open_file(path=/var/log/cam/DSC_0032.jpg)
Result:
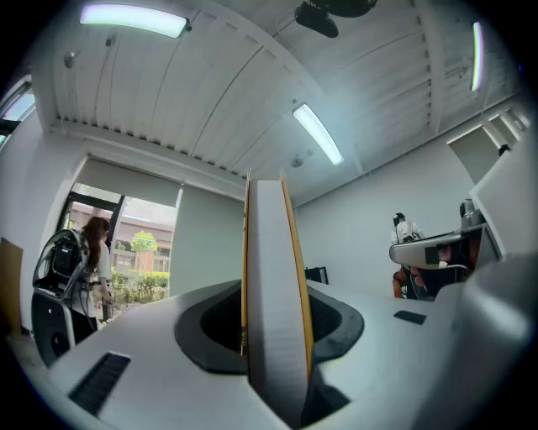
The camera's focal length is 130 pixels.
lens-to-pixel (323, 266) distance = 2.6 m
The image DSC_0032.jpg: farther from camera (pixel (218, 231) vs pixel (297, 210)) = pixel (297, 210)
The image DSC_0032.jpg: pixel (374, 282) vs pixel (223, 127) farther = pixel (374, 282)
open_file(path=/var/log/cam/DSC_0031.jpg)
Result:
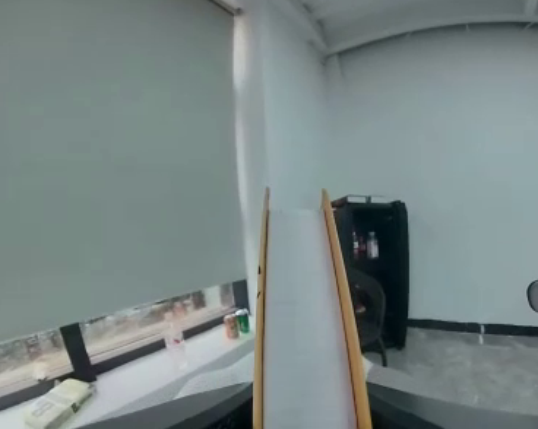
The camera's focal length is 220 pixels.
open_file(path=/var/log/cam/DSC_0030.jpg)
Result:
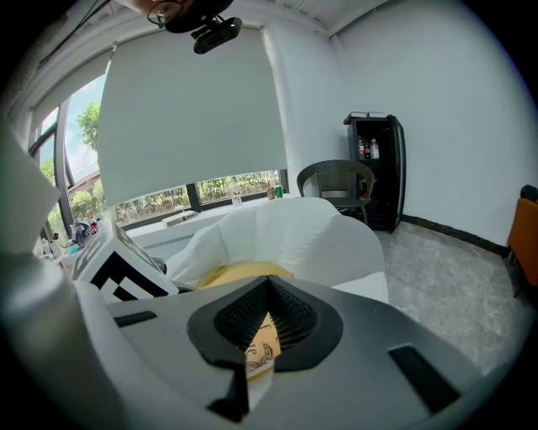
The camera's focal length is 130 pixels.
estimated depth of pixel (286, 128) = 1.0 m
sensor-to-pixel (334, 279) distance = 0.3 m
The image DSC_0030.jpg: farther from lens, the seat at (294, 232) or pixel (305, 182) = pixel (305, 182)
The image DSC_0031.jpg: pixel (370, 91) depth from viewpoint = 1.9 m
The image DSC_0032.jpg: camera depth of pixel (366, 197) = 2.3 m
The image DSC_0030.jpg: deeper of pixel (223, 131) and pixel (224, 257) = pixel (223, 131)
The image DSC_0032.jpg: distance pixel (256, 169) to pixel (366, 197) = 2.4 m
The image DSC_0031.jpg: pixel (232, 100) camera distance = 1.3 m
